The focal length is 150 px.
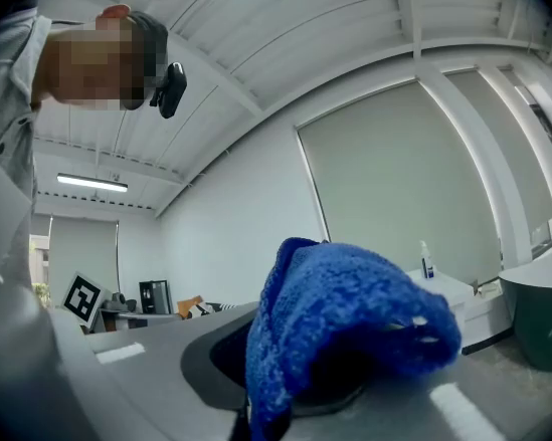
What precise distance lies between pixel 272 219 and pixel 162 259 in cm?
327.0

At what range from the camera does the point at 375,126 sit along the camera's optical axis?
118.8 centimetres

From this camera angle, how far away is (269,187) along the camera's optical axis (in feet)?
5.30

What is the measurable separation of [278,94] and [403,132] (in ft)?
4.46

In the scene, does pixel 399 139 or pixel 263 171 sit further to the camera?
pixel 263 171

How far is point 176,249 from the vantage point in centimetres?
269.7

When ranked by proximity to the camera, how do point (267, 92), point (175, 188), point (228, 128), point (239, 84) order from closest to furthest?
point (239, 84)
point (267, 92)
point (228, 128)
point (175, 188)

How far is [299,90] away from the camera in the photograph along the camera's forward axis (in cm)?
132.7

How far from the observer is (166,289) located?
277.2cm

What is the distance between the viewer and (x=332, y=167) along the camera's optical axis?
139.6 cm

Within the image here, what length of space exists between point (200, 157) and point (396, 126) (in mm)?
2604

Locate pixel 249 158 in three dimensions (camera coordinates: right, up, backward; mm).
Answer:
(-335, 793, -1844)

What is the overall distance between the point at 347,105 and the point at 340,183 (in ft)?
3.10

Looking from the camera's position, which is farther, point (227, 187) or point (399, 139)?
point (227, 187)

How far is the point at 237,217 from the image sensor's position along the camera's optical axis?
182.3 centimetres

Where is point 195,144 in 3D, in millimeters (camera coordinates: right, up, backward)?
(-1173, 1111, -1944)

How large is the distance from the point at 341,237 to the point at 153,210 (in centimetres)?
429.7

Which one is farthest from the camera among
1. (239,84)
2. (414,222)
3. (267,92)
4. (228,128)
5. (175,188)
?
(175,188)

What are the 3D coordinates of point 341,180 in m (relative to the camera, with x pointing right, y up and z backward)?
(0.614, 0.381, -1.337)

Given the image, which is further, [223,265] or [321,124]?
[223,265]

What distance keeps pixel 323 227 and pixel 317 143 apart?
92.6 cm

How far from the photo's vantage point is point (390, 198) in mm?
1083

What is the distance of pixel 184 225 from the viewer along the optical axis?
258.4 cm
